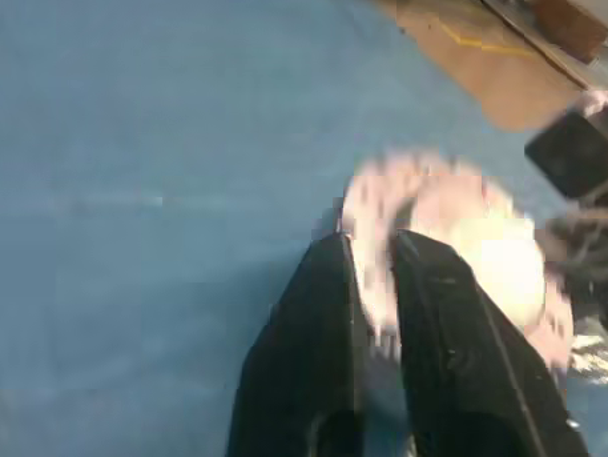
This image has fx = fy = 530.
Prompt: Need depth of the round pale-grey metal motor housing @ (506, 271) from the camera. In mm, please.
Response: ~161 mm

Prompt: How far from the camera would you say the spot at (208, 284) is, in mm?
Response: ~207 mm

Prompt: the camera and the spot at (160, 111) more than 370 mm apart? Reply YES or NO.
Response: NO

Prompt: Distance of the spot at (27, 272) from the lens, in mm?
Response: ~177 mm

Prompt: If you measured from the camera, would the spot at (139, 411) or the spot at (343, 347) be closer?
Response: The spot at (343, 347)

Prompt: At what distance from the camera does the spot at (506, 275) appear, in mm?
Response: ~160 mm

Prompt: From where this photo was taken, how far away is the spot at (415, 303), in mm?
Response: ~78 mm

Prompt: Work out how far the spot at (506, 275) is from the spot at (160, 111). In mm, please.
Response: ~192 mm

